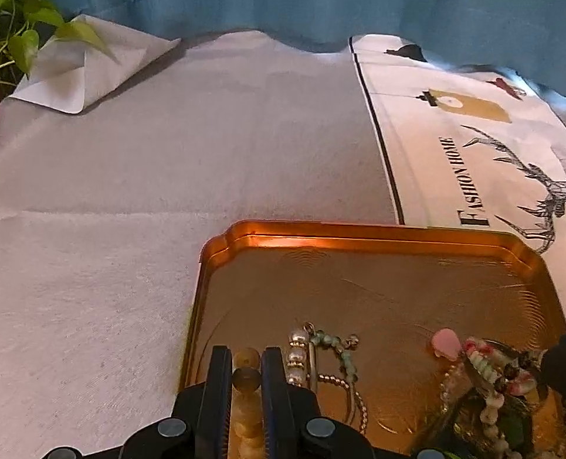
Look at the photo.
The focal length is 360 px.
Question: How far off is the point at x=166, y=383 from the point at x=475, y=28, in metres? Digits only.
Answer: 0.568

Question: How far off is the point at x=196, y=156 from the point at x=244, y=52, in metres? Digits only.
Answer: 0.273

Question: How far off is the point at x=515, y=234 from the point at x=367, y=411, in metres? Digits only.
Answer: 0.198

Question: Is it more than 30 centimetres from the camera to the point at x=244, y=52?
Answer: yes

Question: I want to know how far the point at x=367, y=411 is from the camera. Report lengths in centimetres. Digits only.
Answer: 17.7

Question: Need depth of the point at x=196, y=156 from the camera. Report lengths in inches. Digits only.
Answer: 13.1

